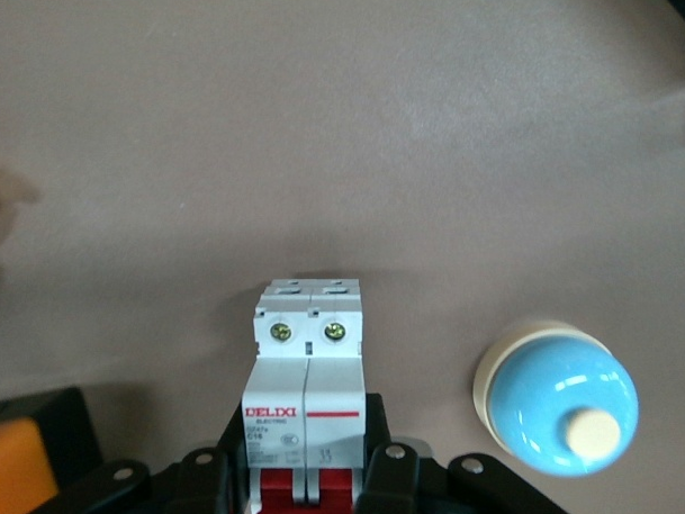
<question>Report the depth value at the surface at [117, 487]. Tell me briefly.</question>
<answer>101 mm, roughly.</answer>
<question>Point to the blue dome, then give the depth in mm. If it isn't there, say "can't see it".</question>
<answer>[557, 402], 167 mm</answer>
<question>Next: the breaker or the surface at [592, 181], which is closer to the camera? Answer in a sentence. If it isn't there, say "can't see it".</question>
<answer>That would be the breaker.</answer>
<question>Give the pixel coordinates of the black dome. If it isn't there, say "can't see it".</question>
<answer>can't see it</answer>
